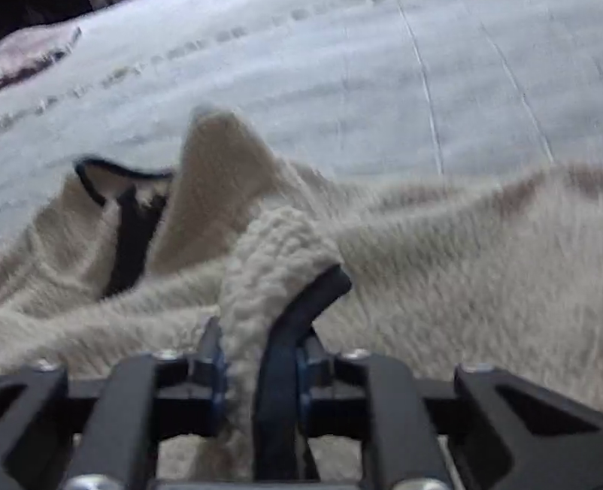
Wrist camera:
How far does the camera sit from point x=581, y=217?
(A) 37.6 centimetres (B) 13.8 centimetres (C) 22.8 centimetres (D) 61.9 centimetres
(C)
Give me the range from the camera to point x=102, y=358.
(A) 23.9 centimetres (B) 14.0 centimetres (C) 40.7 centimetres (D) 8.2 centimetres
(A)
Taking 40 centimetres as the threshold, is point x=222, y=21 beyond it from the camera?
(A) No (B) Yes
(B)
